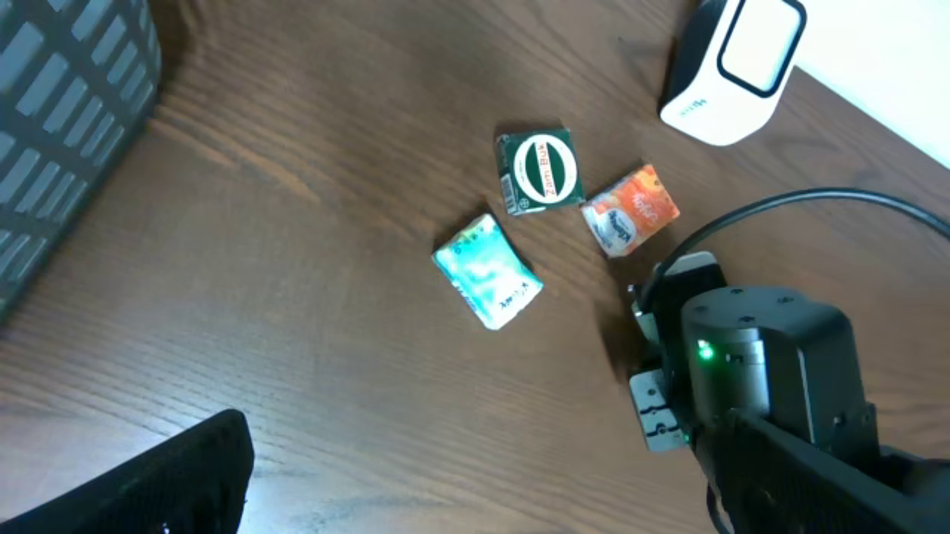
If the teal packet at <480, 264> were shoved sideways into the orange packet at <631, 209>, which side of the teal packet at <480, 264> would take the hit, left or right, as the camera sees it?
right

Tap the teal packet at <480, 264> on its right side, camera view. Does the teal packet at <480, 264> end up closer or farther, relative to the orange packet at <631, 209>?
farther

